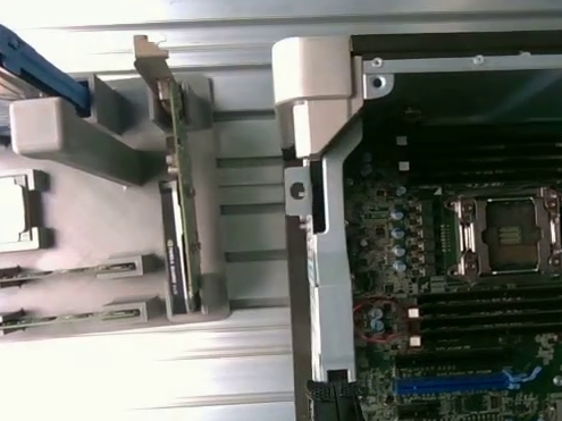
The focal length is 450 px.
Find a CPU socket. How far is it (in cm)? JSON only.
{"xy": [508, 229], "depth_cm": 36.2}
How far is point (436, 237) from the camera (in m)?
0.362
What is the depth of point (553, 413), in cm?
36.0
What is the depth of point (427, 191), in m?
0.363
